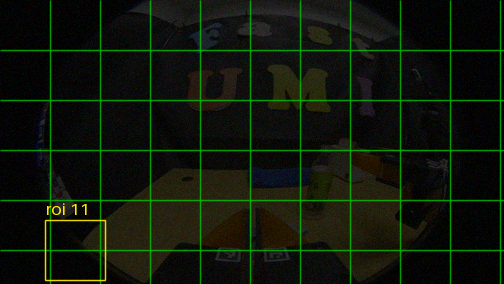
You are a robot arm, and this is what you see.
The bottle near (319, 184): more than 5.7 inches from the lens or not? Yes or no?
yes
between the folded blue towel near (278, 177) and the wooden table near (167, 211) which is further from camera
the folded blue towel
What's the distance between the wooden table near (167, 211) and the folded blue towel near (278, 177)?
16.9 inches
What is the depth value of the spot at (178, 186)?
18.0 inches
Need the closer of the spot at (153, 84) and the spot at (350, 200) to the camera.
the spot at (350, 200)
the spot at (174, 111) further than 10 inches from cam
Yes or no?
yes
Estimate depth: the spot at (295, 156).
26.8 inches
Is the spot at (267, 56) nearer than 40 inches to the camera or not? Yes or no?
yes
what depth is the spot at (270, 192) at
18.0 inches
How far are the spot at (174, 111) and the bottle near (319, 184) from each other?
30.2 inches
